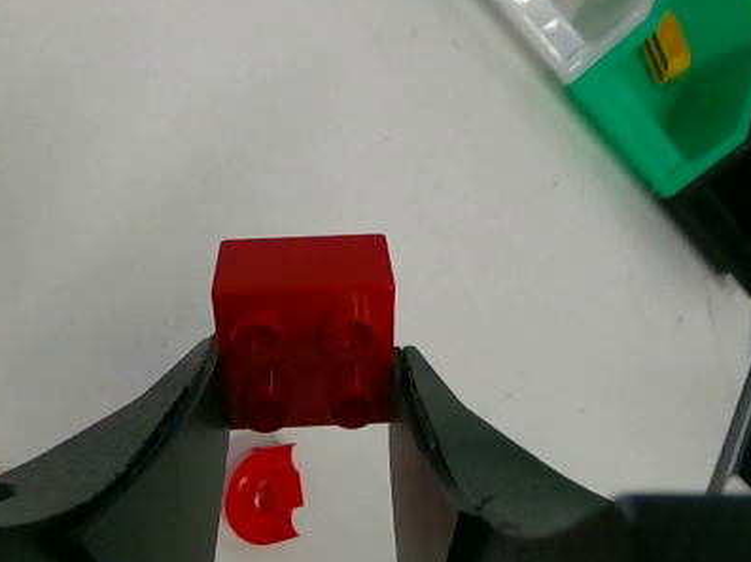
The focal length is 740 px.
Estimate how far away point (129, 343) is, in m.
0.36
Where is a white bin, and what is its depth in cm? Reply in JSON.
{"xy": [532, 10], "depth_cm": 51.0}
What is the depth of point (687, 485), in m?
0.55
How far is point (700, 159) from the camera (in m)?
0.55
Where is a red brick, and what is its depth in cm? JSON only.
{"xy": [305, 307], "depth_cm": 12.7}
